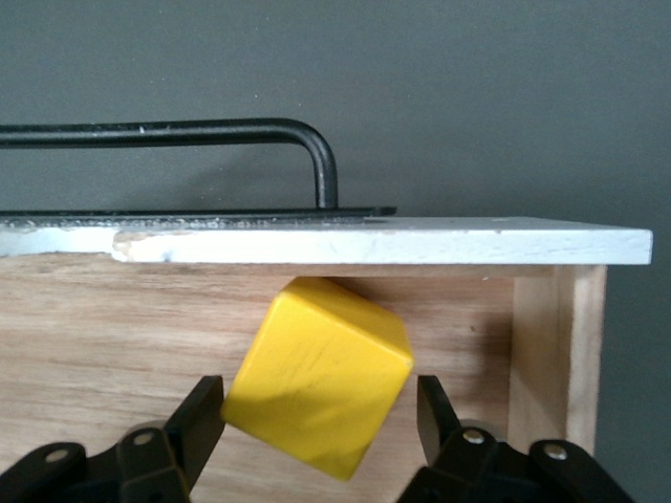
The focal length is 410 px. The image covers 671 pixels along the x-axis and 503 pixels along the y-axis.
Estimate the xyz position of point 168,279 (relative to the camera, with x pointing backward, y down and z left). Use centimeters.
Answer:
(-18.0, 1.2, 7.5)

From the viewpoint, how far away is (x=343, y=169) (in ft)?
0.91

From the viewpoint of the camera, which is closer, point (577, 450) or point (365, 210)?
point (577, 450)

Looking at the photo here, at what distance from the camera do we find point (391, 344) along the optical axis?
0.13 m

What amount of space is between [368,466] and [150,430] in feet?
0.36

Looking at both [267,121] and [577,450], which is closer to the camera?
[577,450]

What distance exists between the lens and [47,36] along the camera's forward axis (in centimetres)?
26.9

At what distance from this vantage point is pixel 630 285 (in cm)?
28.1

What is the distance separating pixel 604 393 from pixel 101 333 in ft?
1.09

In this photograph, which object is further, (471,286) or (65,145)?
(471,286)

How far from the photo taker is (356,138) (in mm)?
272

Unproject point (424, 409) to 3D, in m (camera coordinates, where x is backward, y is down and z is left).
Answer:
(-0.138, 0.053, -0.029)

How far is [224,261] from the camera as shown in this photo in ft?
0.36

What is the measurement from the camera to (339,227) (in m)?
0.11

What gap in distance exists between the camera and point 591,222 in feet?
0.90

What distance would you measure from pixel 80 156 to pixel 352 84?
197mm

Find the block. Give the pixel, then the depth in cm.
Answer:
(317, 373), 13.0 cm

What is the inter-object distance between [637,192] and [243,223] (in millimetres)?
275
